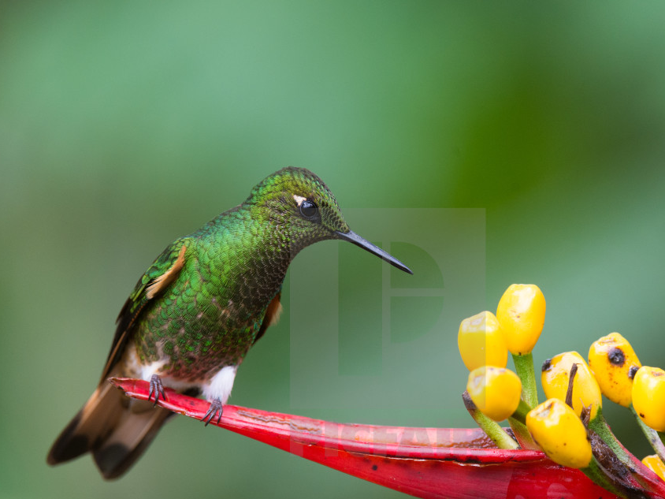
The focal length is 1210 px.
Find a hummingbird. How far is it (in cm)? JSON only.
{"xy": [202, 315], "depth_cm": 34.1}
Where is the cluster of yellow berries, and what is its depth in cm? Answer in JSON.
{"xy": [555, 381], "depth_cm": 25.1}
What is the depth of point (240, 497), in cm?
46.4
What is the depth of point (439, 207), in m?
0.45
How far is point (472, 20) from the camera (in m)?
0.45
